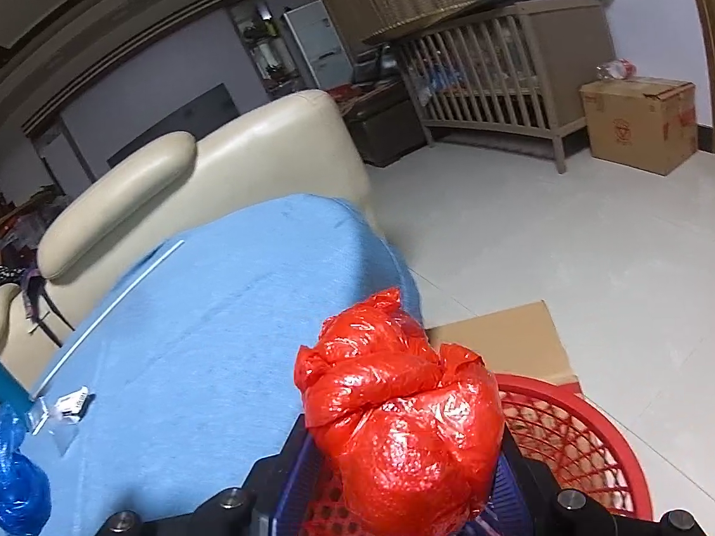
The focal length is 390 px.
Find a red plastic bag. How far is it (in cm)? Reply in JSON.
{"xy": [409, 421], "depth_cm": 9.4}
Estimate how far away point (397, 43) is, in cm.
204.6
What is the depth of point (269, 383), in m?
0.294
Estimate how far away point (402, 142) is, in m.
2.568
